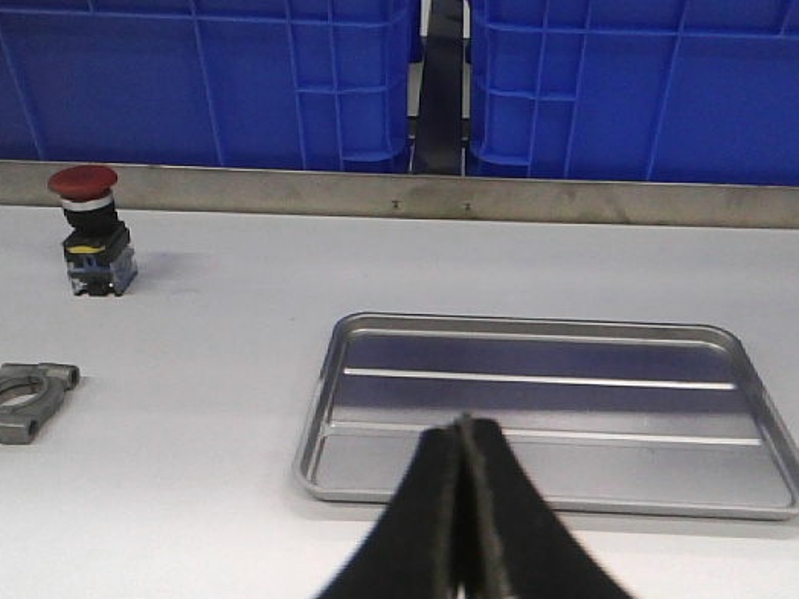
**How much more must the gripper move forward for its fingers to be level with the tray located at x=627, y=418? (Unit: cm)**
About 24.2 centimeters.

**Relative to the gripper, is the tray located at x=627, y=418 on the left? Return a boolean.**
False

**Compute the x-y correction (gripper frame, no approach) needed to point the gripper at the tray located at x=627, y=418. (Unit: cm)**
Right by 8.8 centimeters; down by 13.5 centimeters.

